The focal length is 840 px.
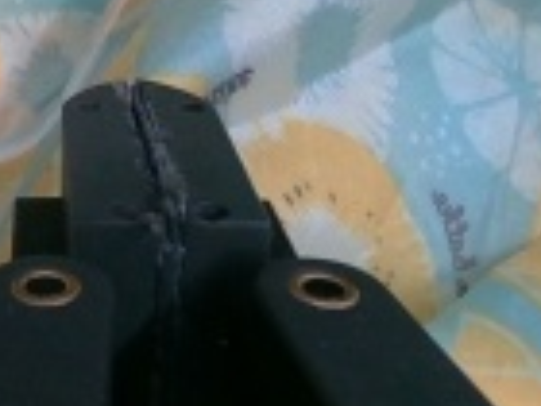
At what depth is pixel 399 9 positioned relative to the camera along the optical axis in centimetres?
17.9

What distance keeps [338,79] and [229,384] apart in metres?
0.101

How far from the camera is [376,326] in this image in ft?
0.239

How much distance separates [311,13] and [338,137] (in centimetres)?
2.5

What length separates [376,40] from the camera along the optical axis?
0.588 feet

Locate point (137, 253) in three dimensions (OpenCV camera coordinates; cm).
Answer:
(-1.3, 0.5, 8.2)

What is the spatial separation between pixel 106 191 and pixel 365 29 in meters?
0.102

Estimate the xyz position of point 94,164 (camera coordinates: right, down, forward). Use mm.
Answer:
(-19, -4, 91)

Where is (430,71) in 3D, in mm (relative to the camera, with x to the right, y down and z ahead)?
(32, -28, 186)

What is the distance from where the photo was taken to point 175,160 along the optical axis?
3.62 inches

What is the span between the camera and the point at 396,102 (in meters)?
0.180

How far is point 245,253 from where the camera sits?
0.084 meters

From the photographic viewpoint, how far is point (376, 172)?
175 mm

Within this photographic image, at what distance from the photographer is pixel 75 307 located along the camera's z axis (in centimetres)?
7.0

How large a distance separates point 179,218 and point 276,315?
0.052ft

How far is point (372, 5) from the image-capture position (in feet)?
0.571
